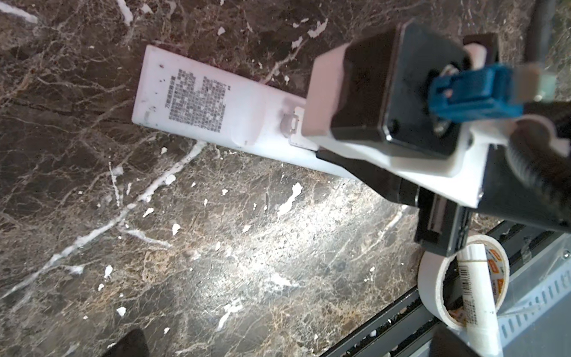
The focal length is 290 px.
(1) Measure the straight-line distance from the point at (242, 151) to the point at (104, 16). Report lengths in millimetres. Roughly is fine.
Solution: 127 mm
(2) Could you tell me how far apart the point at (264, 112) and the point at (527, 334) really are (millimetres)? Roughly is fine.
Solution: 394 mm
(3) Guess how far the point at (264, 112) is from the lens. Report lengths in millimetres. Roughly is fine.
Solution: 206 mm
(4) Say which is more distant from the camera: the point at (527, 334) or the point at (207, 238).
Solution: the point at (527, 334)
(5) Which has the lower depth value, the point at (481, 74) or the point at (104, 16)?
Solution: the point at (481, 74)
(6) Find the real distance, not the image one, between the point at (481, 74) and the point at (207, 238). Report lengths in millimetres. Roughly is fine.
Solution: 207 mm
